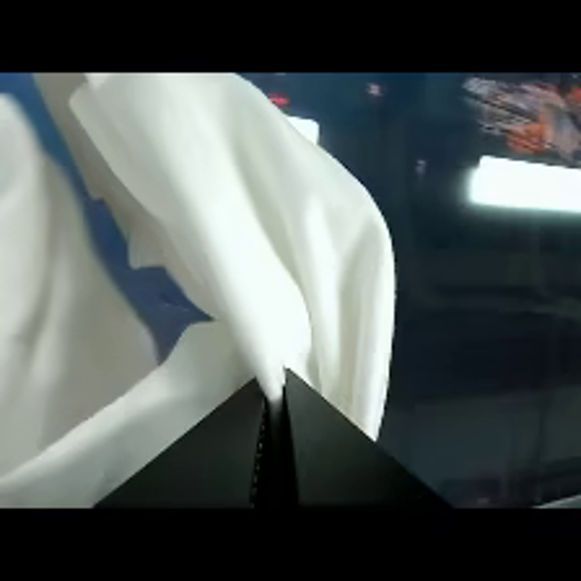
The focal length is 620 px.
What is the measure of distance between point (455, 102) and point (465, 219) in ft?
0.242

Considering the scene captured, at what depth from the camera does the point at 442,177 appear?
1.290 feet

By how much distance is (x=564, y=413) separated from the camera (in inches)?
18.67

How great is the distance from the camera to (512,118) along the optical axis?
414 millimetres

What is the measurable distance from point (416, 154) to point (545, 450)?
250mm

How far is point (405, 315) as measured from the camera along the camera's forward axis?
393 millimetres

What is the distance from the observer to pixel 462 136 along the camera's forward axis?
0.397m

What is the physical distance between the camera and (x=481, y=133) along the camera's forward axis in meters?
0.403

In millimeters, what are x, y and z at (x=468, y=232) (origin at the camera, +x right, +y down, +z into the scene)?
(129, -45, 408)

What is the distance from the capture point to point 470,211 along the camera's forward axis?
407 mm

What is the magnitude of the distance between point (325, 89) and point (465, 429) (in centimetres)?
24.5

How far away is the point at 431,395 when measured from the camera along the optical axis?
16.20 inches

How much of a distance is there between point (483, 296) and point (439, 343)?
0.156ft

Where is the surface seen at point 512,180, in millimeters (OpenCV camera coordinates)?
(163, -81, 421)

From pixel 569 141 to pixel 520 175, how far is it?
53mm

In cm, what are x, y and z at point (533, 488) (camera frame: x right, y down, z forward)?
(19.7, 14.1, 46.7)

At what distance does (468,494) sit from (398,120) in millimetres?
260

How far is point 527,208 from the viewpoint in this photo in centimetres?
43.1
